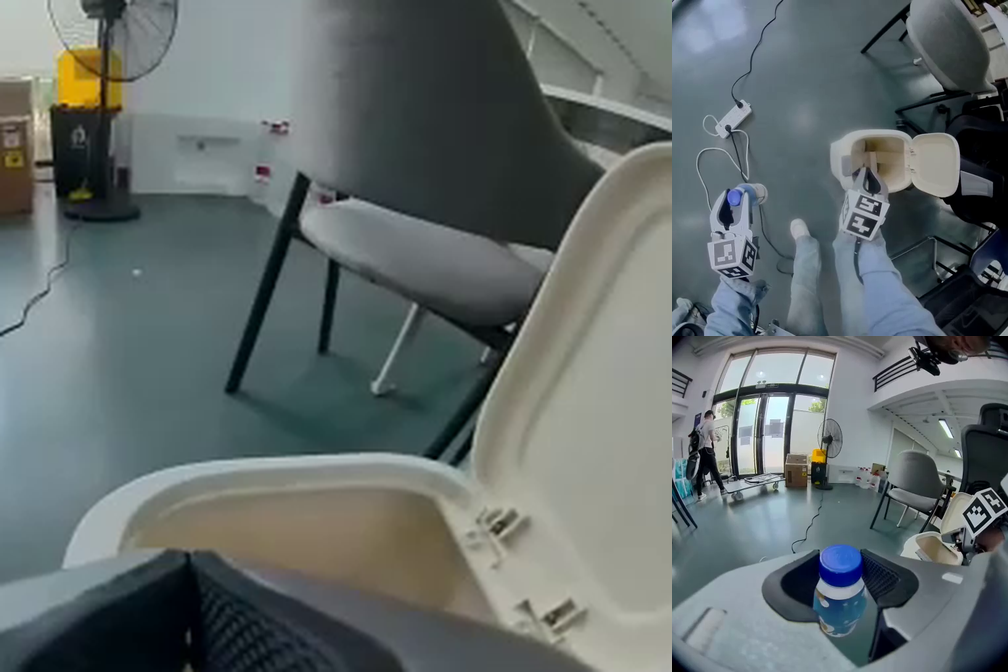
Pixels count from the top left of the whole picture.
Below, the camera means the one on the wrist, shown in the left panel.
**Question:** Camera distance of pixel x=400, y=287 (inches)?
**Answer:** 23.4

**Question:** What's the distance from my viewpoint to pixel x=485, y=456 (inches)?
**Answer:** 10.6

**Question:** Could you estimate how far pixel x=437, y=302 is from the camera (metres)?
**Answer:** 0.584

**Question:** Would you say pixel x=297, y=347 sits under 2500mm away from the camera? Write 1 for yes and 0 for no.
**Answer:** 1

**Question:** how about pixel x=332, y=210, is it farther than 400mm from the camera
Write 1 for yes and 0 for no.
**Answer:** 1

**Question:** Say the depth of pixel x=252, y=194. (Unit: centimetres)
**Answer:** 270.7

